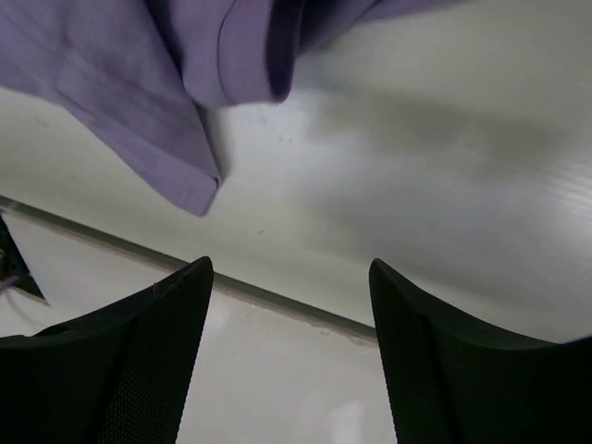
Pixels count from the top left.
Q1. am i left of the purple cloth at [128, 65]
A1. no

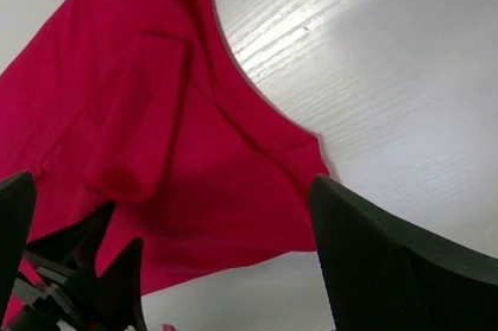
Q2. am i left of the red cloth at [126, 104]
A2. no

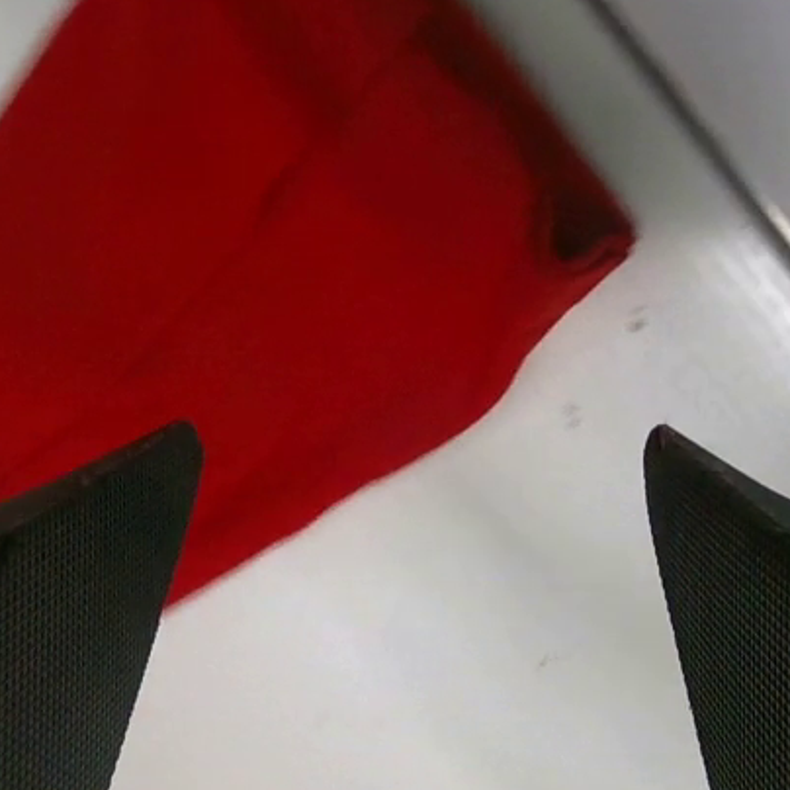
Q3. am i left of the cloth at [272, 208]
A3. no

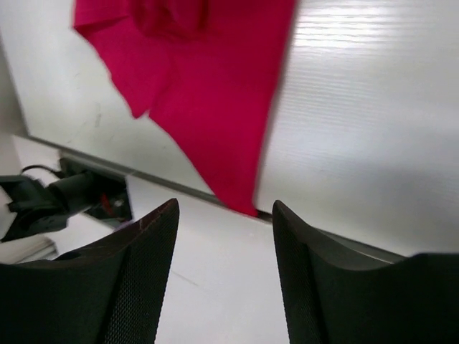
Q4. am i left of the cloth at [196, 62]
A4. no

